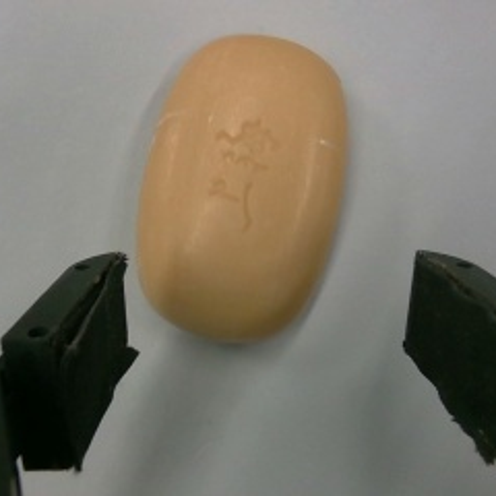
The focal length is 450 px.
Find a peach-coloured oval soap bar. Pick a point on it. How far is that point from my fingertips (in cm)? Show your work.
Where the fingertips would meet: pixel (271, 278), depth: about 11.4 cm
Peach-coloured oval soap bar: pixel (240, 187), depth: about 12.2 cm
Ahead = object depth - fingertip depth = 12.2 - 11.4 = 0.8 cm
Right of the fingertips: about -0.8 cm
Down from the fingertips: about -2.4 cm
Distance = sqrt(ahead^2 + right^2 + down^2) = sqrt(0.8^2 + (-0.8)^2 + (-2.4)^2) = 2.7 cm
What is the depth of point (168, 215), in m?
0.124
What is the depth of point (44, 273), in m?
0.153
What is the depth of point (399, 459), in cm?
14.9
